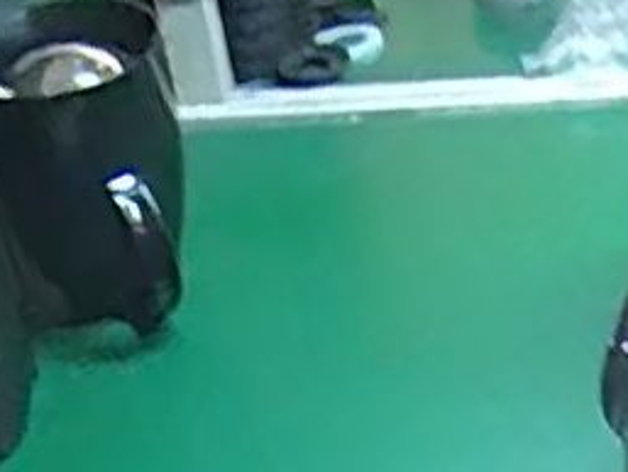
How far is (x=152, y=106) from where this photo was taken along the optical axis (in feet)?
2.783

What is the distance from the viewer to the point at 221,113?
3.696ft

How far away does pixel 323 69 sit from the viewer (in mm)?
1202

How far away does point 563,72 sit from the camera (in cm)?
111.8

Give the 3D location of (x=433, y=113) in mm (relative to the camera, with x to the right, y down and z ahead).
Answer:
(96, -98, 1108)

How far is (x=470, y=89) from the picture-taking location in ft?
3.687

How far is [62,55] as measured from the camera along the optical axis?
2.918 feet

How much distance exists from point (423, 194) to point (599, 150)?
0.464 ft

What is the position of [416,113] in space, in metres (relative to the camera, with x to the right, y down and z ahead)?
(0.082, -0.098, 1.110)

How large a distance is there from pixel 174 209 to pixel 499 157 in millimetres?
298

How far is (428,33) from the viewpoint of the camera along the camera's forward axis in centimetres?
126.9

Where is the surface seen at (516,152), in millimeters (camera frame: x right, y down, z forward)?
(159, -65, 1084)

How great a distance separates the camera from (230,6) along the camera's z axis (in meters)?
1.160

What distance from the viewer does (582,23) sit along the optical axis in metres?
1.126

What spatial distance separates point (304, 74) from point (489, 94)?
179 millimetres
